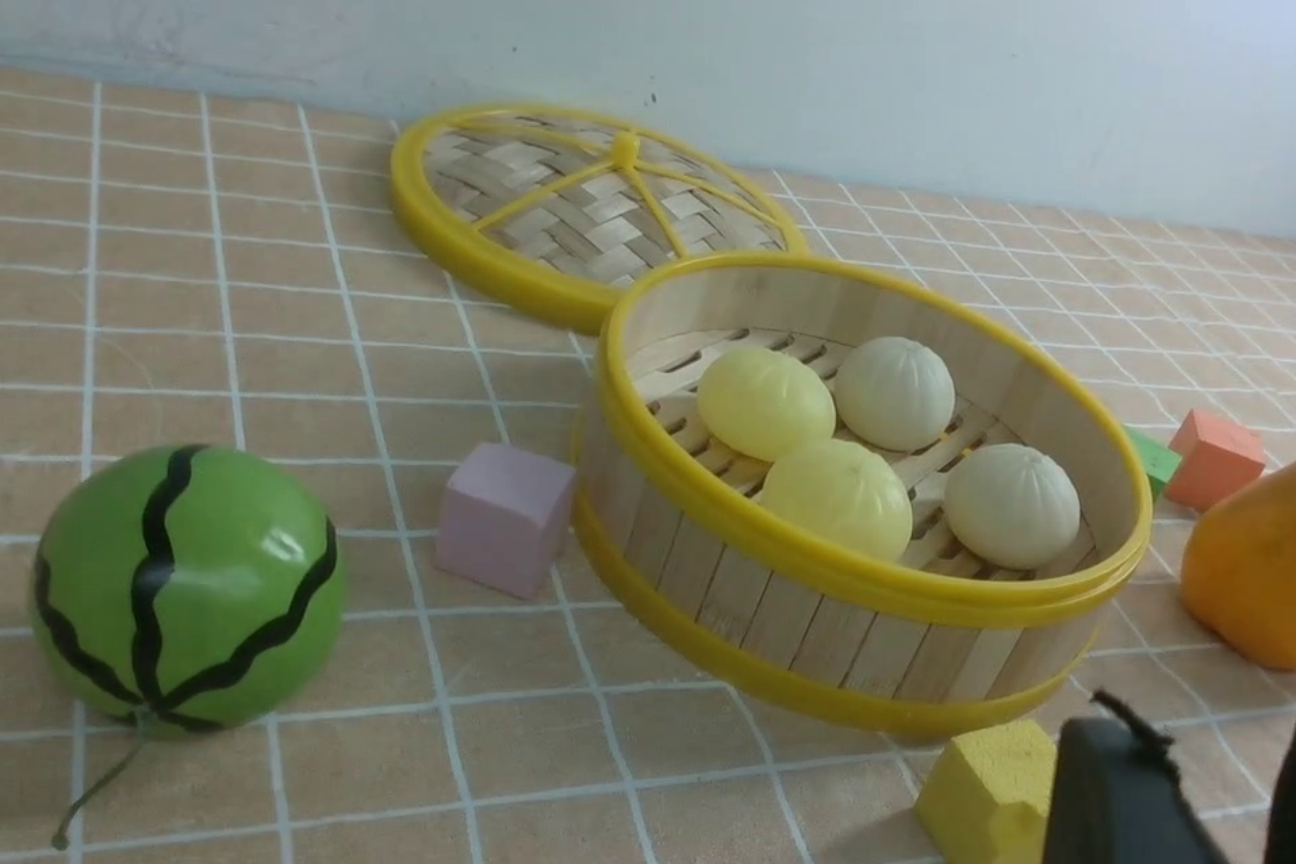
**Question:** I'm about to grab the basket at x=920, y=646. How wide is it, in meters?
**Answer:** approx. 0.197m

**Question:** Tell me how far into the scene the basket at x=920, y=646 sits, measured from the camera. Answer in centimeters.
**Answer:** approx. 39.3cm

